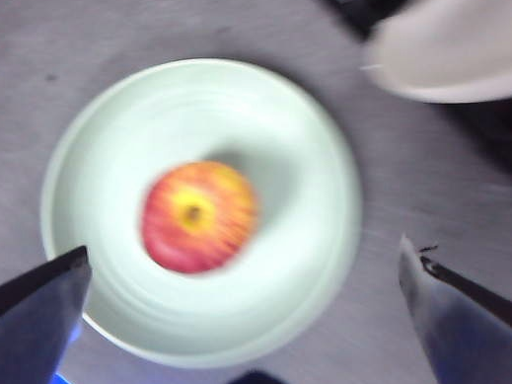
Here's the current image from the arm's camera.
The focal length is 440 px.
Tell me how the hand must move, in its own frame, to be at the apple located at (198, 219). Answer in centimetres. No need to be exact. The fingertips will meet the apple located at (198, 219) after a gripper-frame move of 3 cm left, 4 cm down and 10 cm forward.
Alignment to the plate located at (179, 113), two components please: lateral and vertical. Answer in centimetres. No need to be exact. 5 cm left and 0 cm up in the gripper's own frame.
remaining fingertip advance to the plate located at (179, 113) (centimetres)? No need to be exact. The plate located at (179, 113): 18 cm.
